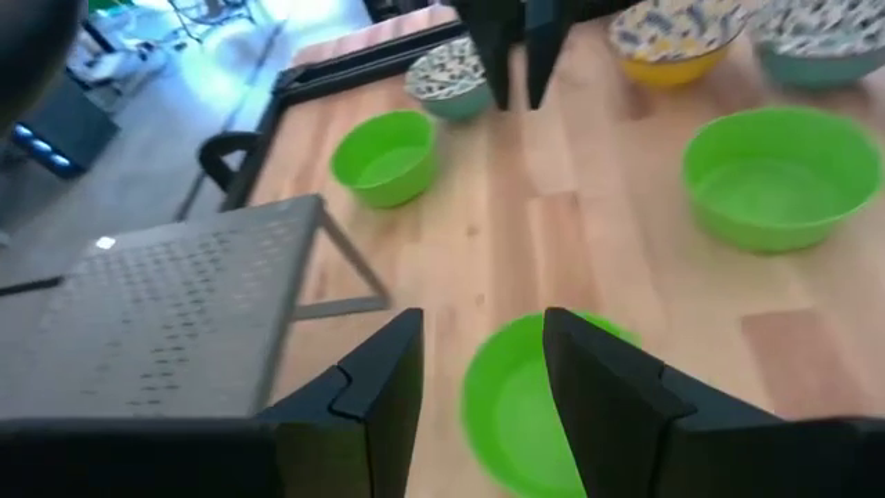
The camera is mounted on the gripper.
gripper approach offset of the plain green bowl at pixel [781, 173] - 0.263m
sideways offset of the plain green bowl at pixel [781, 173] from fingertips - 0.261m right
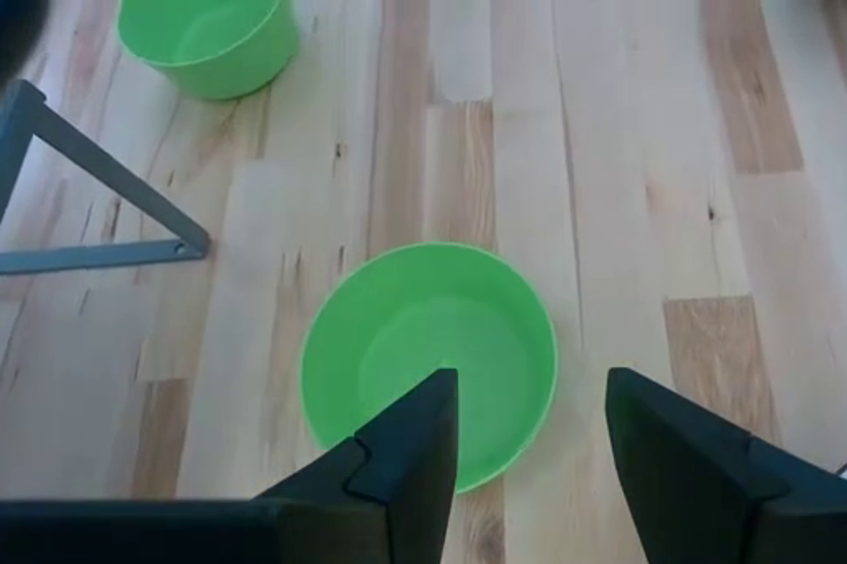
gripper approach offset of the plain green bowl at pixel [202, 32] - 0.350m
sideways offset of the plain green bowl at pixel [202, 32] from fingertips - 0.226m left
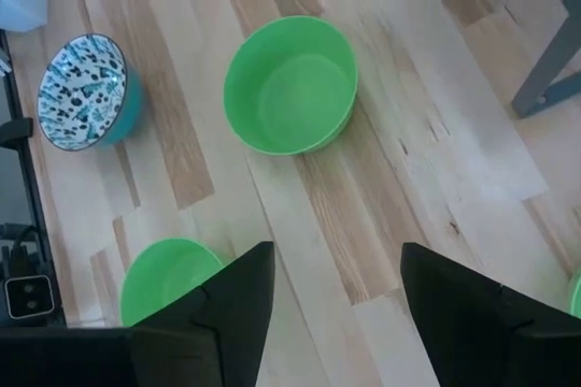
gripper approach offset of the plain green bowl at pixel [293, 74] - 0.257m
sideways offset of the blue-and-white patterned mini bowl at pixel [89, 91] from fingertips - 0.258m left
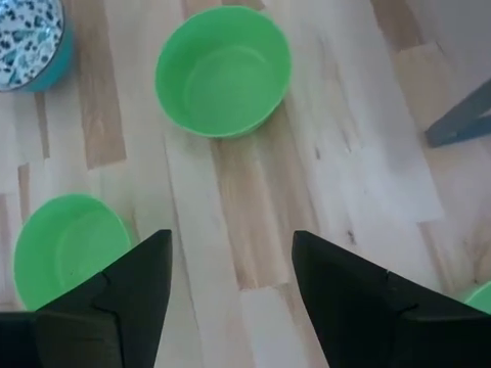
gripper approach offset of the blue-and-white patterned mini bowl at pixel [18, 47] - 0.316m
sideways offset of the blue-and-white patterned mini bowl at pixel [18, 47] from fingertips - 0.223m left
